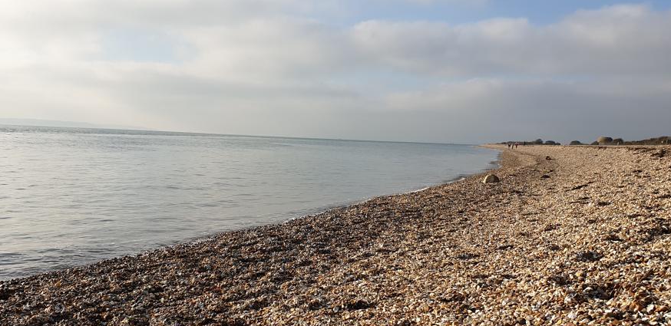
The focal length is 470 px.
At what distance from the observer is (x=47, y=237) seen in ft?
49.9

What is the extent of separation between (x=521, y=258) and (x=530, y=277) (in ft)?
5.79

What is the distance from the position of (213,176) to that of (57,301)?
28.3 m

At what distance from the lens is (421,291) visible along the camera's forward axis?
28.9ft

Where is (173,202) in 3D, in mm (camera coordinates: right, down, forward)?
(-8269, 2040, 23445)

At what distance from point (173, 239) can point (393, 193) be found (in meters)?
16.5

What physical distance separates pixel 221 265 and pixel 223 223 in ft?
23.7

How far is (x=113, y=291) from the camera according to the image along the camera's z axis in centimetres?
996

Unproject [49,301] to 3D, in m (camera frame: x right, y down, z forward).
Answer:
(-5.95, 2.87, 9.30)

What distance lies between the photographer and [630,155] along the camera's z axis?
43268mm

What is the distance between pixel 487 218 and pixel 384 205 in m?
5.67

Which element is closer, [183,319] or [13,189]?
[183,319]

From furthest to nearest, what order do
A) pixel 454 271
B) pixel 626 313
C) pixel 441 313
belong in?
pixel 454 271 → pixel 441 313 → pixel 626 313

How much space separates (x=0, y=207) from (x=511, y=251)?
20580 millimetres

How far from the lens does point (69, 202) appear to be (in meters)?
21.8

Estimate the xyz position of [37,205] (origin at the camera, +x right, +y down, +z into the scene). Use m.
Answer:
(-13.58, 1.96, 20.53)

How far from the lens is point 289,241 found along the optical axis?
14787 millimetres

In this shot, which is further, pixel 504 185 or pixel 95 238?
pixel 504 185

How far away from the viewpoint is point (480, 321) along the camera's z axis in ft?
22.1

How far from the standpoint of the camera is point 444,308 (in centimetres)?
760

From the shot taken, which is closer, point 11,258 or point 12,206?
point 11,258

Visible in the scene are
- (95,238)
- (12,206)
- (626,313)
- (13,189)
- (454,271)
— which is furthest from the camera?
(13,189)

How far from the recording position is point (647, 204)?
14.2m
